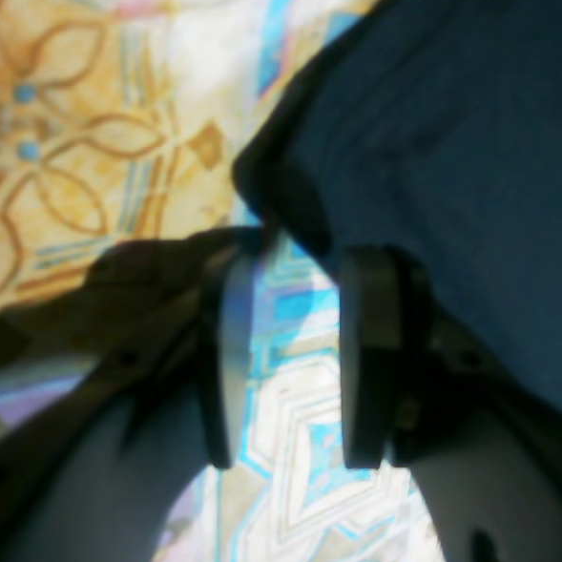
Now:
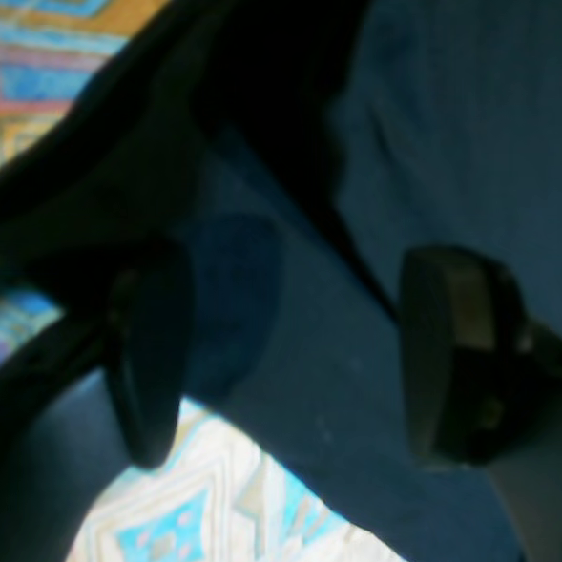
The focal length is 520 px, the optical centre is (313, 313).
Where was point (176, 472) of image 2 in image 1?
hidden
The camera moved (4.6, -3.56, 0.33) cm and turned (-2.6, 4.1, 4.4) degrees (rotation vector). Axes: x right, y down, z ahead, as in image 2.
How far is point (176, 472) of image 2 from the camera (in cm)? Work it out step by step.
Same point in image 1: hidden, so can't triangulate
Depth by eye ≈ 15.4 cm
